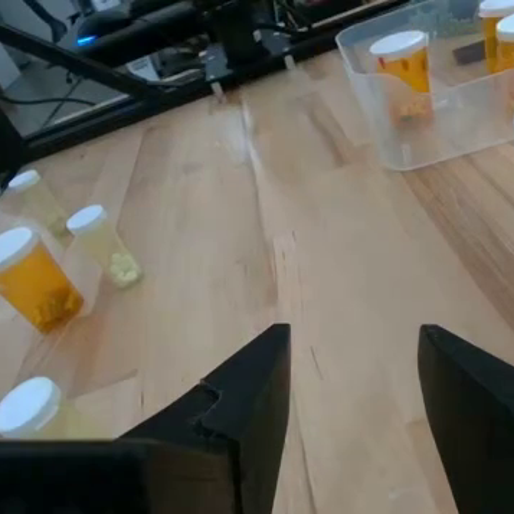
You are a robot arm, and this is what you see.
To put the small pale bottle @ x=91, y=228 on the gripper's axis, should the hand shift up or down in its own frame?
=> It's down in the gripper's frame.
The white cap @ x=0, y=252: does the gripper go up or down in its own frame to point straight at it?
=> It's down in the gripper's frame.
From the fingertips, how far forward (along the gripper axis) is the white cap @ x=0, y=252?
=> I'd say 7.7 in.
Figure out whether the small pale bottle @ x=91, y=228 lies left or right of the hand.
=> I'd say left.
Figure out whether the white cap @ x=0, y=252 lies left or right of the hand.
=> It's left for the white cap @ x=0, y=252.
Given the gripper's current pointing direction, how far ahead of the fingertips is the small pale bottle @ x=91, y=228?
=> That'd be 8.3 in.
